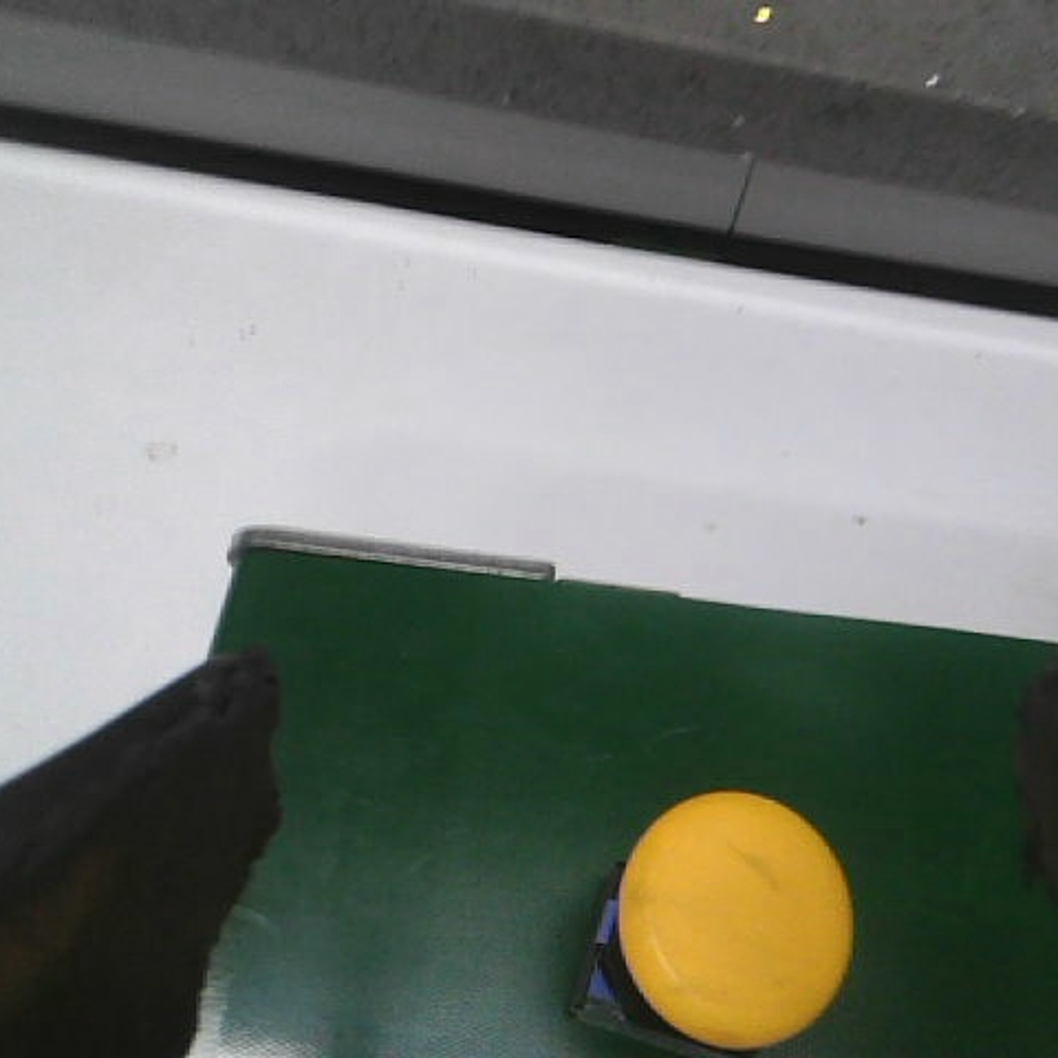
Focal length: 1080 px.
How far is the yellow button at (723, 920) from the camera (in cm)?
18.1
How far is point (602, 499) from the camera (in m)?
0.363
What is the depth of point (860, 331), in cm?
42.3
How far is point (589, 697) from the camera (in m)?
0.259
